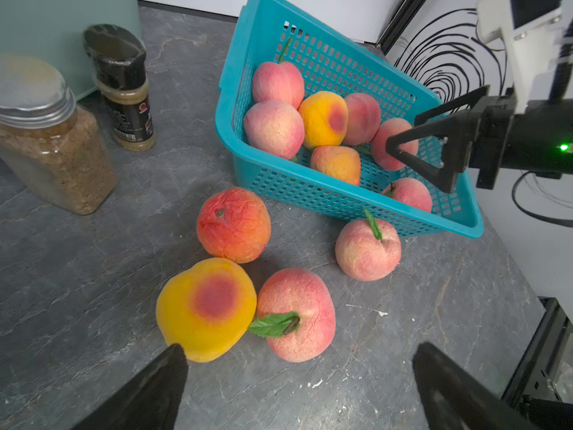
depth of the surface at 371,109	368 mm
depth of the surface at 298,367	252 mm
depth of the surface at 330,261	319 mm
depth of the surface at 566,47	174 mm
